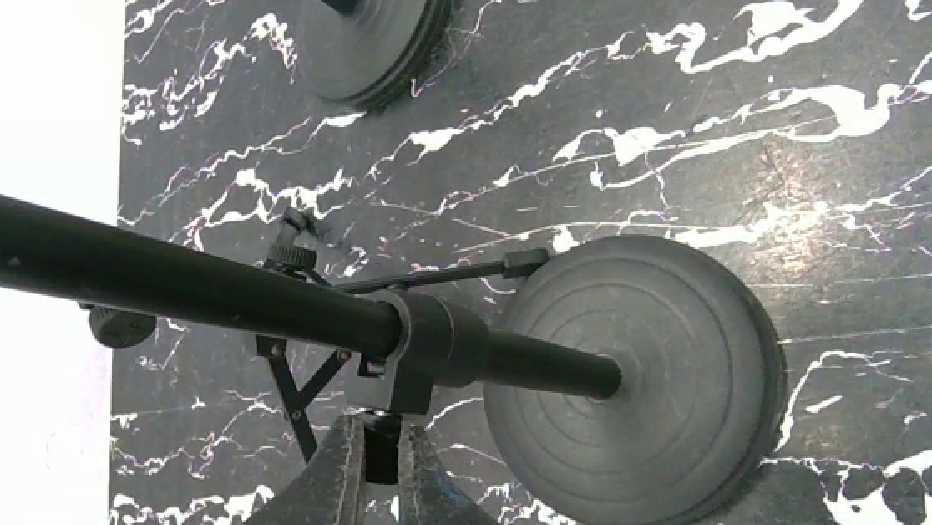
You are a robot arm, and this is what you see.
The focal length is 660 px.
In the gripper's forward direction, the gap from the tips to the black round-based microphone stand at x=632, y=372 measures 3 inches.
The black round-based microphone stand at x=632, y=372 lies to the gripper's right.
